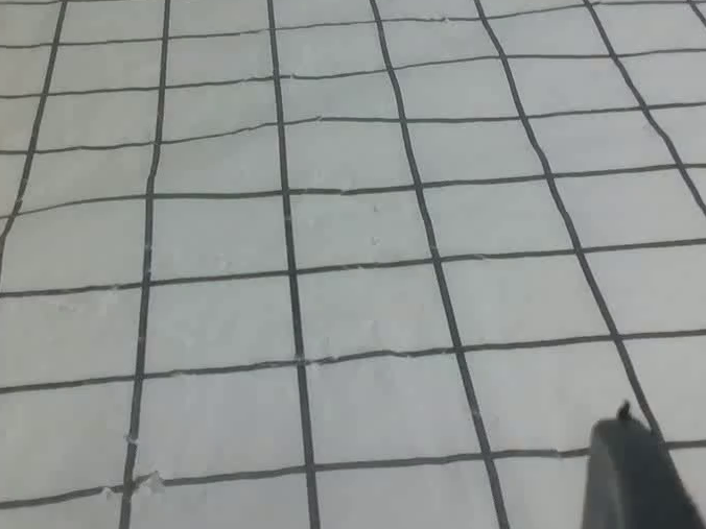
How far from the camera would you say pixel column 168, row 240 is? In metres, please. 0.338 metres
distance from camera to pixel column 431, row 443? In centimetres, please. 27.5 centimetres
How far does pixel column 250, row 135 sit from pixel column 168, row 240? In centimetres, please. 6.9 centimetres
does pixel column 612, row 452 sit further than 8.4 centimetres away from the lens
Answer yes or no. Yes
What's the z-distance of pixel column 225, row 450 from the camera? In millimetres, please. 272 millimetres
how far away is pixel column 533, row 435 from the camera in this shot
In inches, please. 10.9 inches
